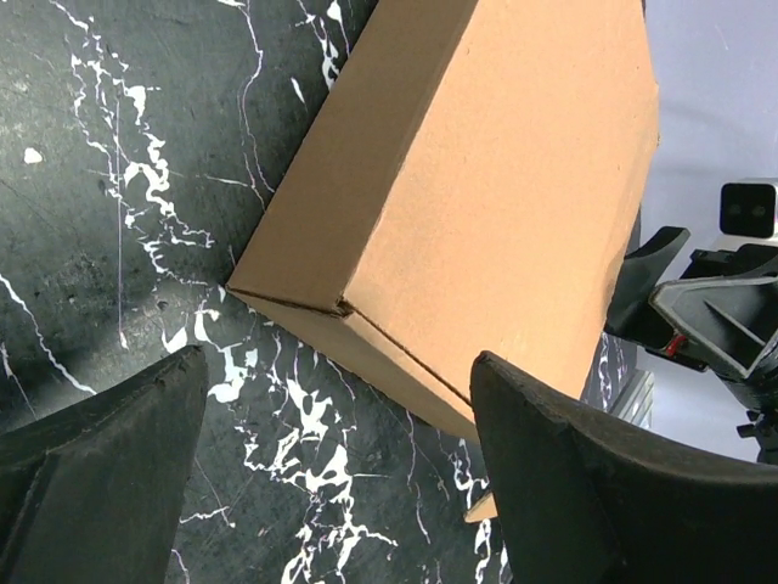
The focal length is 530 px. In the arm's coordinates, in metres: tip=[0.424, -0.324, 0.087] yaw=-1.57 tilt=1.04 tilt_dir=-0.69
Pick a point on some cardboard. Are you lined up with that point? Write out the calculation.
Cardboard: pixel (435, 250)
Spot straight below the gripper: (207, 326)
Gap right in the picture ≈ 0.054 m
Gap up in the picture ≈ 0.029 m
Picture right, in the arm's axes = (cos(yaw), sin(yaw)) = (cos(-1.57), sin(-1.57)) = (0.001, -1.000)
Picture up, in the arm's axes = (-sin(yaw), cos(yaw)) = (1.000, 0.001)
Move = gap right × picture right + gap up × picture up = 0.054 × (0.001, -1.000) + 0.029 × (1.000, 0.001) = (0.029, -0.054) m
New position = tip + move = (0.424, -0.324) + (0.029, -0.054) = (0.453, -0.378) m
Length of the move = √(0.029² + (-0.054)²) = 0.061 m
Lined up (within 0.02 m)? 0.061 ≥ 0.02, so no
